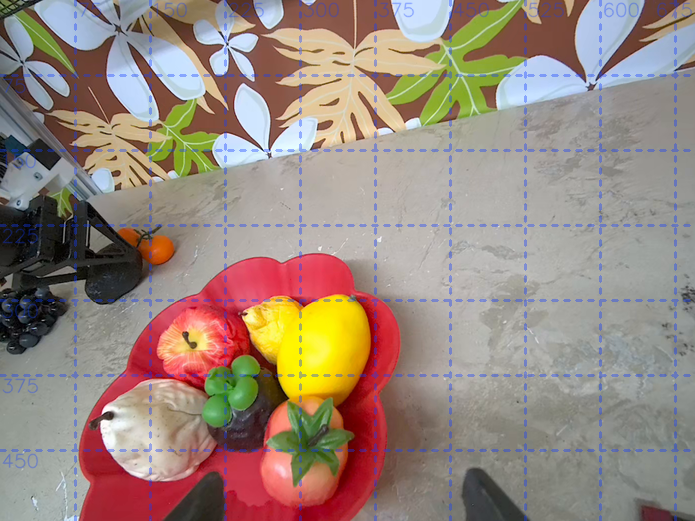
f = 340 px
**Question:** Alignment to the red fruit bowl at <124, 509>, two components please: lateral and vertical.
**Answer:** 148 mm to the left / 139 mm down

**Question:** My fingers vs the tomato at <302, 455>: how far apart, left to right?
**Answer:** 19 mm to the left

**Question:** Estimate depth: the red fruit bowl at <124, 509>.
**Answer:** ~232 mm

